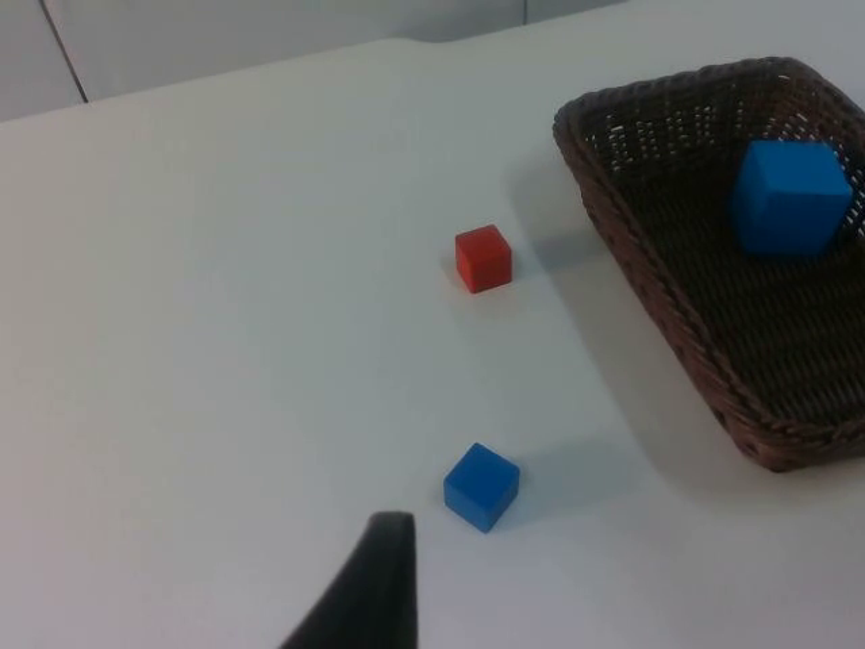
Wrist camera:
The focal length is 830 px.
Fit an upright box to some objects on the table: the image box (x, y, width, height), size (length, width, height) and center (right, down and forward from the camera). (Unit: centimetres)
- red cube: [455, 224, 57, 69]; [3.2, 2.7, 3.0]; [3.3, -4.1, 53.8] cm

